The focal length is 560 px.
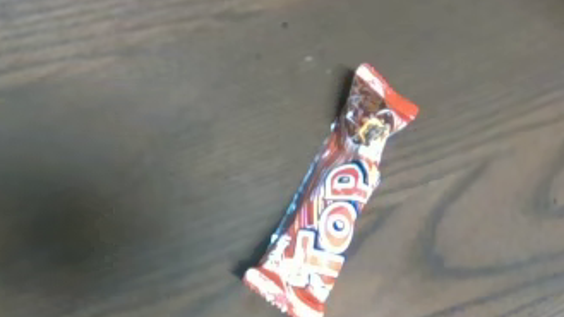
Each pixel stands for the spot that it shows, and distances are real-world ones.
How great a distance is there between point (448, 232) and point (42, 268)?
0.262 meters

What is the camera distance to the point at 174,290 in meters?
0.329

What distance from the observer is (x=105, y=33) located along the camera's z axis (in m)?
0.402

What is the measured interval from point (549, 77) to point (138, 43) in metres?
0.324

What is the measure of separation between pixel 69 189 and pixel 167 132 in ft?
0.246

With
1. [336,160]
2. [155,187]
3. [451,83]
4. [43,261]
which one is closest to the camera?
[43,261]

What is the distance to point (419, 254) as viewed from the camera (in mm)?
373

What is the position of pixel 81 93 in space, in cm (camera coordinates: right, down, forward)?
(-14.0, -4.5, 37.6)

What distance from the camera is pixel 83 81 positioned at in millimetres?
380

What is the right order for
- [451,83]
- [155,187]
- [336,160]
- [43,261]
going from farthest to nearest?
[451,83] → [336,160] → [155,187] → [43,261]

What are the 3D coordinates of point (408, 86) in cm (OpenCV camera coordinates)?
(9.4, -5.4, 43.3)

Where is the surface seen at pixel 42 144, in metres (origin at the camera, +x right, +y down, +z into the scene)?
(-0.159, -0.009, 0.353)

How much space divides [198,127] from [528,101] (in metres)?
0.258

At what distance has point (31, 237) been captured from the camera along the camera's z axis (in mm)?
325

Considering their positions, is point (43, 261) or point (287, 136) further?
point (287, 136)

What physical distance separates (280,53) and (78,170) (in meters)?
0.172

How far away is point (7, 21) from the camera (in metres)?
0.391

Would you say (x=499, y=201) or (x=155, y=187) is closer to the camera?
(x=155, y=187)

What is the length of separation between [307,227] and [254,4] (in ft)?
0.617

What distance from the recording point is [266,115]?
0.396 meters

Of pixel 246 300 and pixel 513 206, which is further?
pixel 513 206

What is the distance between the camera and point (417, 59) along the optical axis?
1.464 ft

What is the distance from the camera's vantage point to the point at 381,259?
36.5 cm
